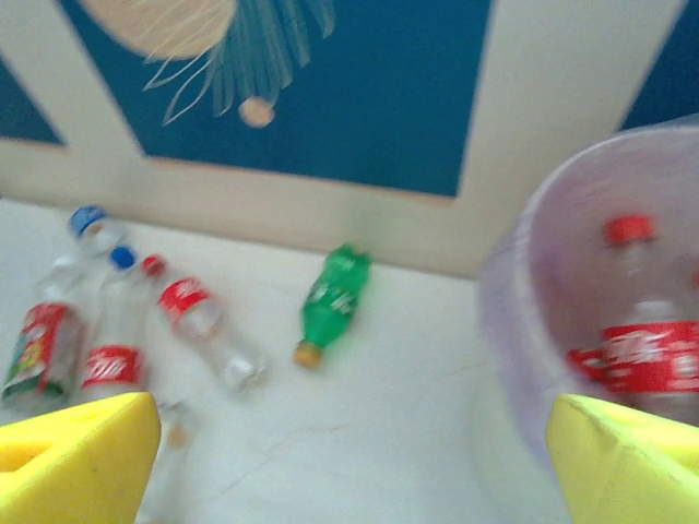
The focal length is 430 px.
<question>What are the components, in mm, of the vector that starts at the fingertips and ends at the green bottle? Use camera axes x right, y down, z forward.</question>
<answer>(-17, 6, 408)</answer>
